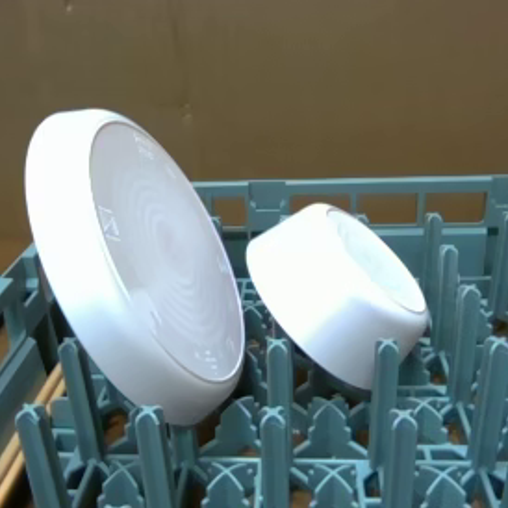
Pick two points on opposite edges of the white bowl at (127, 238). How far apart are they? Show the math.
Physical span ≈ 16.6 cm
Edges: (60, 114), (209, 410)
Span in the image = √((209 - 60)² + (410 - 114)²) = 331 px
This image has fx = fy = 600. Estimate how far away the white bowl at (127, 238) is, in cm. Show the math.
Depth = focal length × physical span / span in the image = 600 × 16.6 / 331 = 30.1 cm
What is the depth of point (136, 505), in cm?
29.8
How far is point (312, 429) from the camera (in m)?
0.34
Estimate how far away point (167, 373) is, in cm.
27.4
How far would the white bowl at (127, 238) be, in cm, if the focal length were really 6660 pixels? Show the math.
Depth = focal length × physical span / span in the image = 6660 × 16.6 / 331 = 334.0 cm
